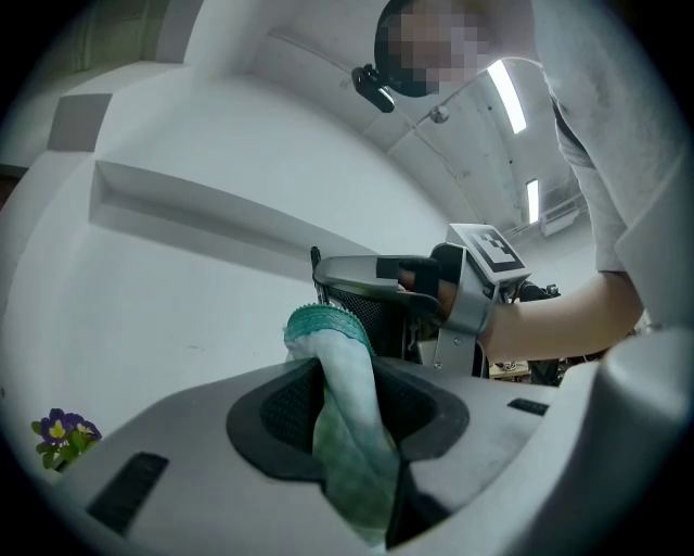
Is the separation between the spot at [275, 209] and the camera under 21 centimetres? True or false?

false

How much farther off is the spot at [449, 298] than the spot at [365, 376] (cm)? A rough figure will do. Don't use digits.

two centimetres

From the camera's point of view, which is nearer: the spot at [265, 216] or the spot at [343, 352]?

the spot at [343, 352]

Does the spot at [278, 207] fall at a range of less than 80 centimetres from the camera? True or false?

true

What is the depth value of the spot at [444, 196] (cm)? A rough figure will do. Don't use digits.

two hundred twenty-three centimetres

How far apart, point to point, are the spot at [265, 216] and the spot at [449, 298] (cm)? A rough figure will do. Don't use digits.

fifty-nine centimetres

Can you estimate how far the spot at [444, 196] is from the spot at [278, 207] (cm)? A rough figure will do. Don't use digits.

two hundred sixty-nine centimetres

